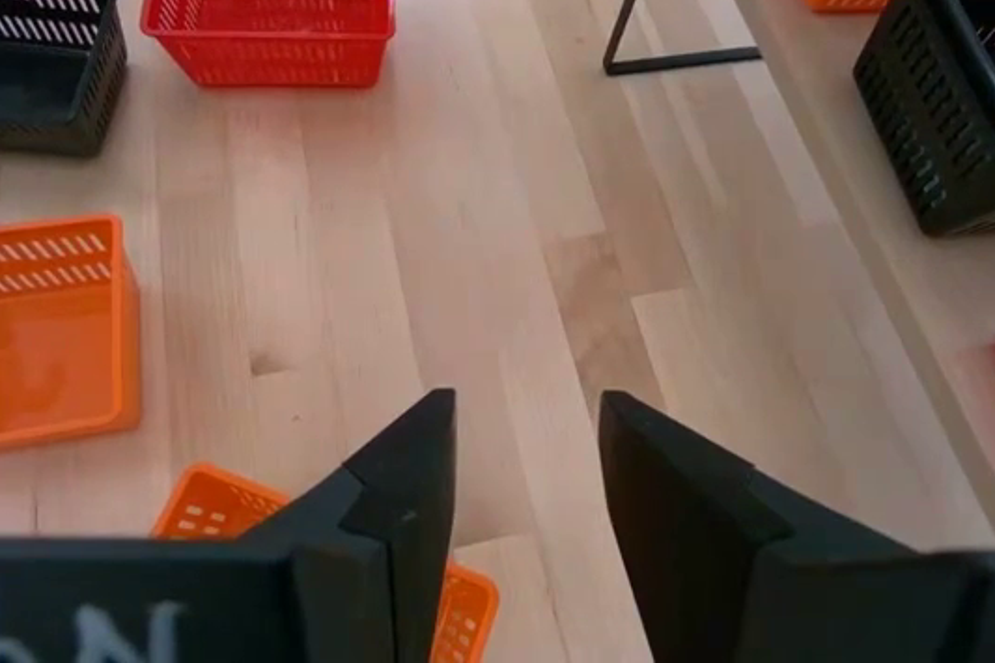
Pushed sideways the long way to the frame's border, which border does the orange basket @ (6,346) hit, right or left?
Right.
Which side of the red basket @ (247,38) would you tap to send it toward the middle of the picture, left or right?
Left.
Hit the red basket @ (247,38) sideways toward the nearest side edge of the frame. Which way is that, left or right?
Left.
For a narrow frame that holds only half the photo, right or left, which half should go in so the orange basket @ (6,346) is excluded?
Right.
